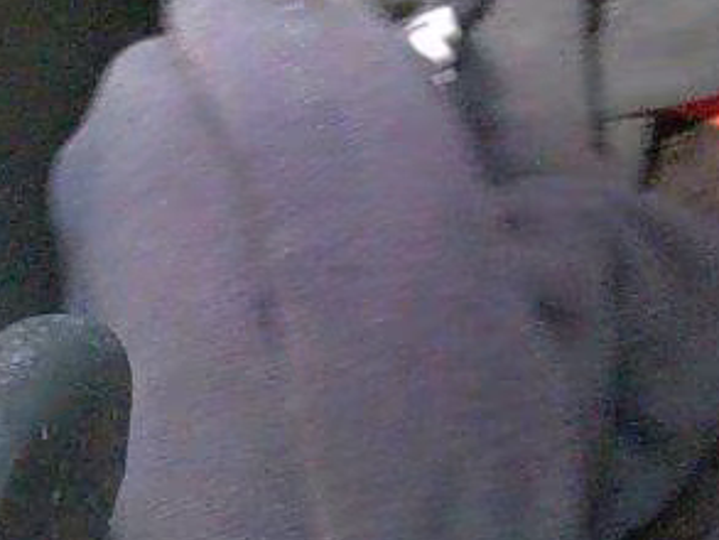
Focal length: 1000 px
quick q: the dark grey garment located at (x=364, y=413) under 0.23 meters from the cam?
Yep.
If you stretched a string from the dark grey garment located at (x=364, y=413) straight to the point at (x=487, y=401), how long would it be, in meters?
0.019
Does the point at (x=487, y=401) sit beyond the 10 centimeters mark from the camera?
Yep.
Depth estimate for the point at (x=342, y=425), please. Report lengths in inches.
5.6
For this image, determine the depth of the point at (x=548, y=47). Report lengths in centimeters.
21.8
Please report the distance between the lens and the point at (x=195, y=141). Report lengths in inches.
6.6
